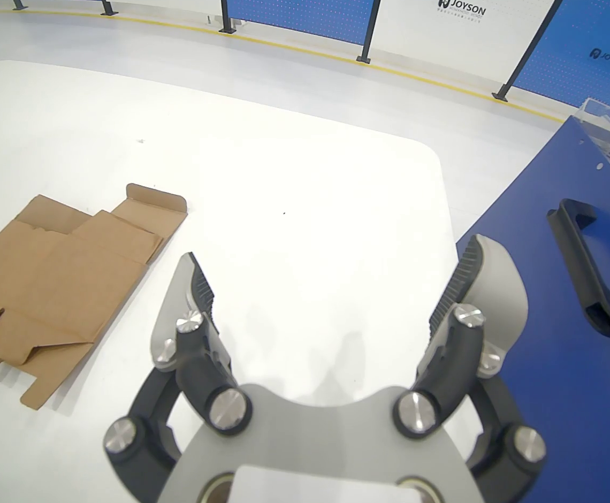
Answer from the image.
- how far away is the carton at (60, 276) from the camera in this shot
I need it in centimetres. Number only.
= 23.8
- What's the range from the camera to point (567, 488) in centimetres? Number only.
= 16.6
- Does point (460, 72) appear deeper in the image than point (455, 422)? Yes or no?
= yes
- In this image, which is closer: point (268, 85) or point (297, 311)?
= point (297, 311)
